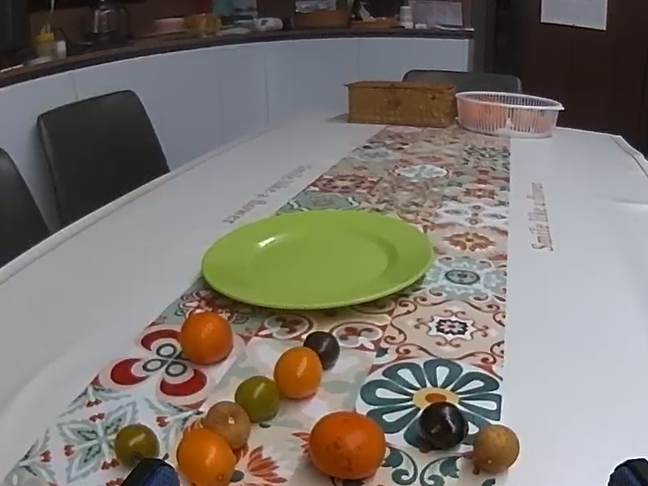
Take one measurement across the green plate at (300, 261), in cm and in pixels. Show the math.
Actual size ≈ 21.3 cm
Edge pixels: (201, 265), (432, 254)
Apparent size = sqrt((432 - 201)^2 + (265 - 254)^2) = 231 px
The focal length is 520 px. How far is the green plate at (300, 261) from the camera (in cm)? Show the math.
Distance from the camera = focal length * actual size / apparent size = 520 * 21.3 / 231 = 47.9 cm
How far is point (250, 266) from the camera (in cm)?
48.0
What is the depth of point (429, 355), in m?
0.37
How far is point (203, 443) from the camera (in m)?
0.25
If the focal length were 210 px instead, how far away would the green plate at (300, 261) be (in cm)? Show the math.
Distance from the camera = focal length * actual size / apparent size = 210 * 21.3 / 231 = 19.4 cm
